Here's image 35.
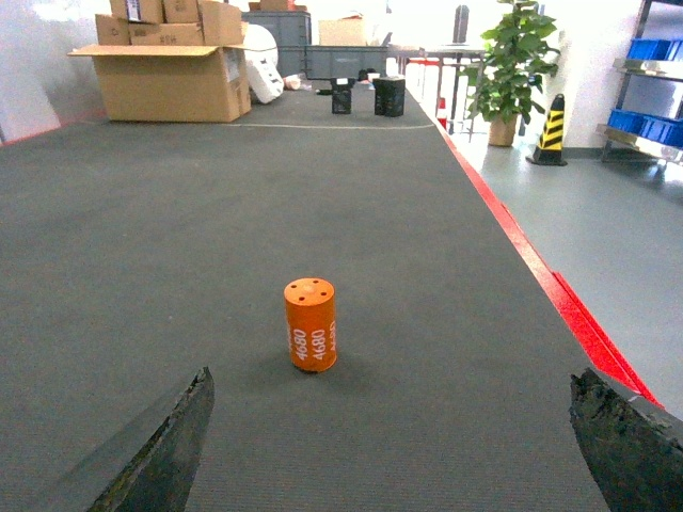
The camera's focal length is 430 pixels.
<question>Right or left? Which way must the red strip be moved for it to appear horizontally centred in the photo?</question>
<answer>Left</answer>
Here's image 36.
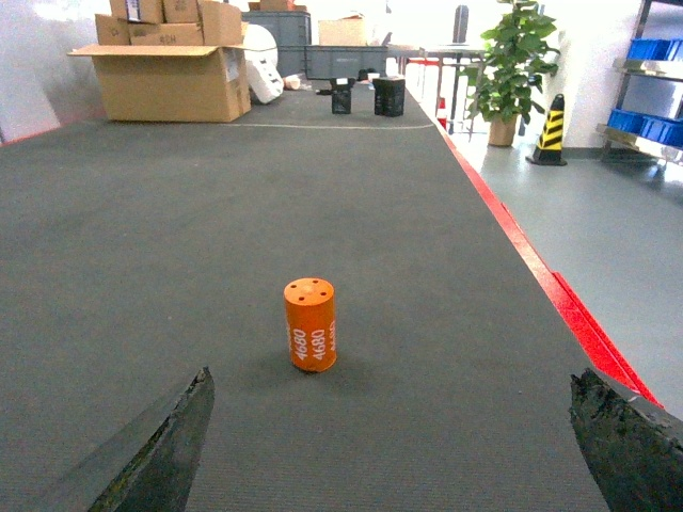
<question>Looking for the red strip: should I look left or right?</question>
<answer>Right</answer>
